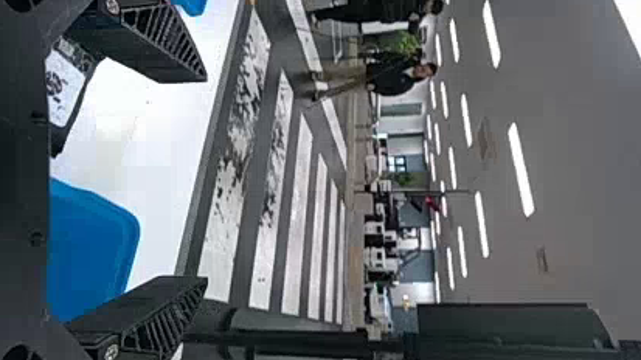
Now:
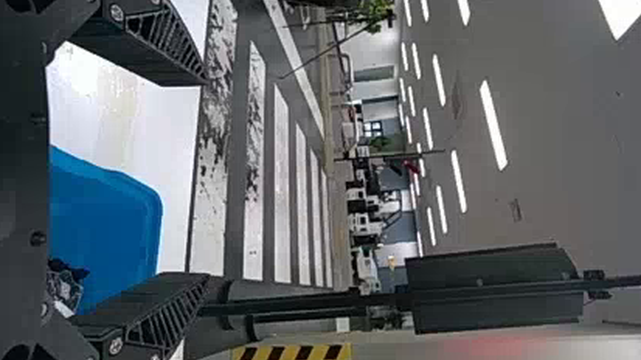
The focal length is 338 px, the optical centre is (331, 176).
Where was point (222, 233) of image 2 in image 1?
[232, 257]
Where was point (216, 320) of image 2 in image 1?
[216, 348]
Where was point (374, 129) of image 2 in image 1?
[398, 164]
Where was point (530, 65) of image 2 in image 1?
[562, 111]
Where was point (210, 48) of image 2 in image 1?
[240, 75]
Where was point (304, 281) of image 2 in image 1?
[313, 315]
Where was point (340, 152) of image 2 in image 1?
[362, 185]
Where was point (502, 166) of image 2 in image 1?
[528, 213]
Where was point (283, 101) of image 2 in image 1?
[308, 130]
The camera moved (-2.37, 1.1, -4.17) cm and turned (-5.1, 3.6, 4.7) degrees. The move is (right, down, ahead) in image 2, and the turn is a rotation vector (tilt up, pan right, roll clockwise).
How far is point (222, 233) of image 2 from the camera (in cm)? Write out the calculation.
Same point in image 1: (232, 257)
Lens distortion: small
Corrected for the turn = (232, 257) rotated by (5.1, -3.6, -4.7) degrees = (216, 236)
Parallax in x = 216 − 222 = -6 px, too small to triangulate
Depth ≈ 230.1 cm
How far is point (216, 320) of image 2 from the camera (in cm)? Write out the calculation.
Same point in image 1: (216, 348)
Lens distortion: small
Corrected for the turn = (216, 348) rotated by (5.1, -3.6, -4.7) degrees = (210, 324)
Parallax in x = 210 − 216 = -6 px, too small to triangulate
Depth ≈ 210.6 cm
